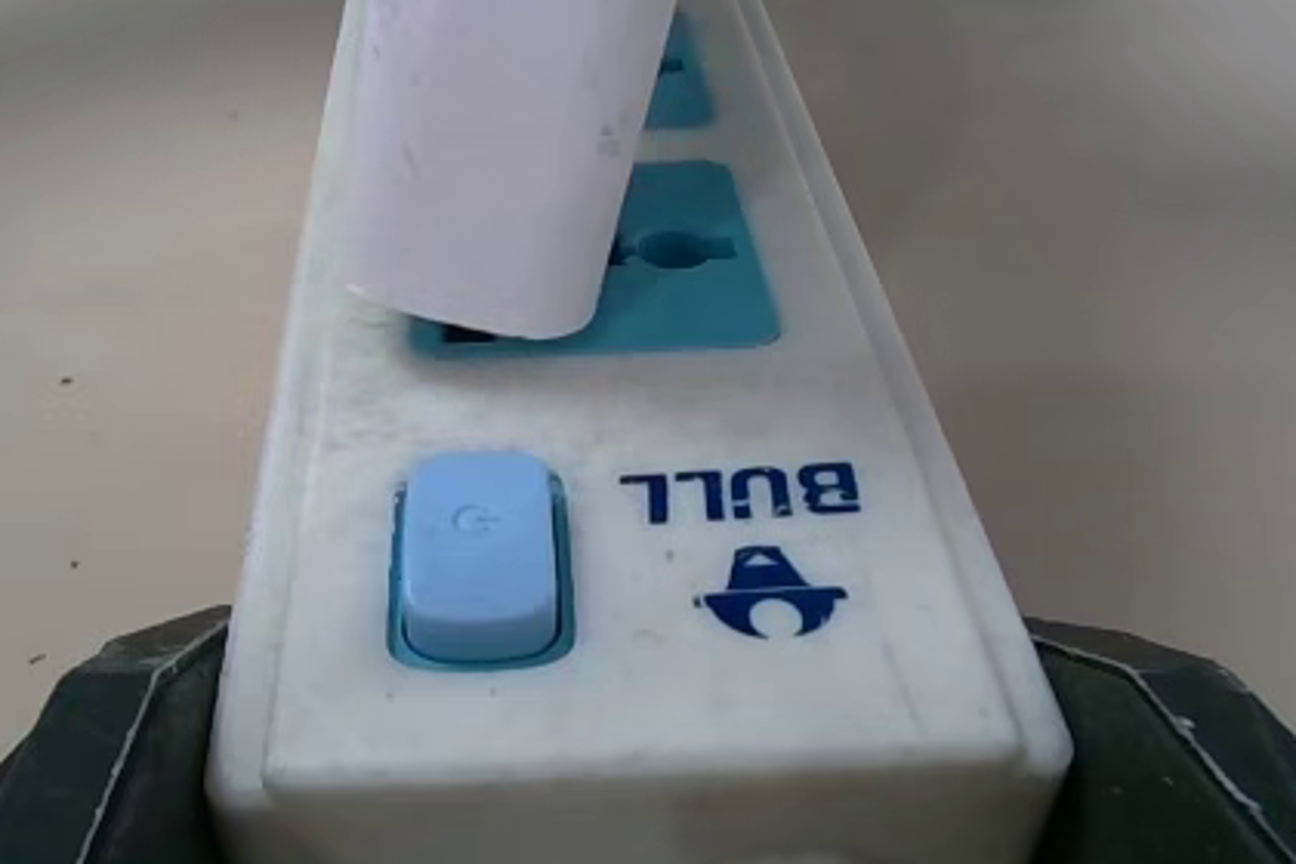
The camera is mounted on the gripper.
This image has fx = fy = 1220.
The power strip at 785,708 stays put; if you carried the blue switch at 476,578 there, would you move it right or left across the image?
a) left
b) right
b
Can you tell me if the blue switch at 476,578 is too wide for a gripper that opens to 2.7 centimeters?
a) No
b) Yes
a
